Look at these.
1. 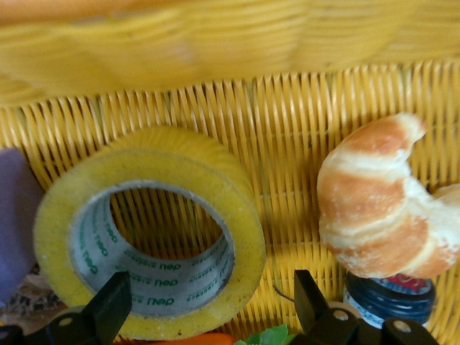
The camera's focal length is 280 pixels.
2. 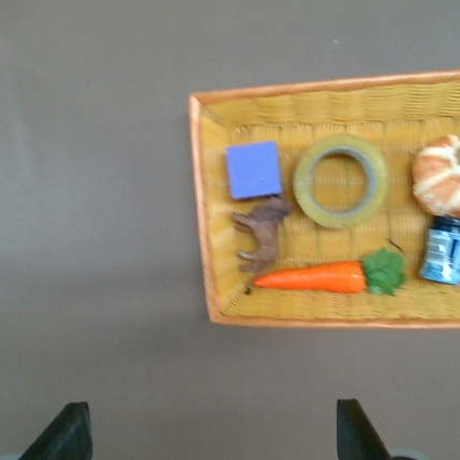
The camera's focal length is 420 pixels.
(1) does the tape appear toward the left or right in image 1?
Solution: left
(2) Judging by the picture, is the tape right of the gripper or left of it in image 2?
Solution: right
